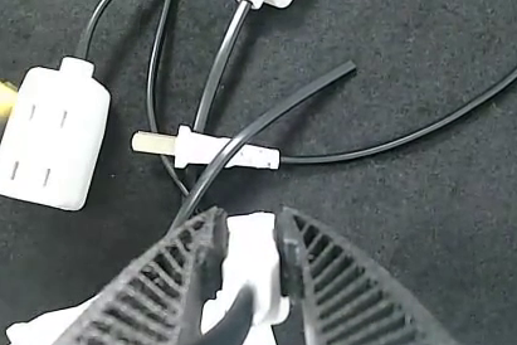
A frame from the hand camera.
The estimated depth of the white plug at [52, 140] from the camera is 20.5 cm.
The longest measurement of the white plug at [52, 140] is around 5.6 cm.
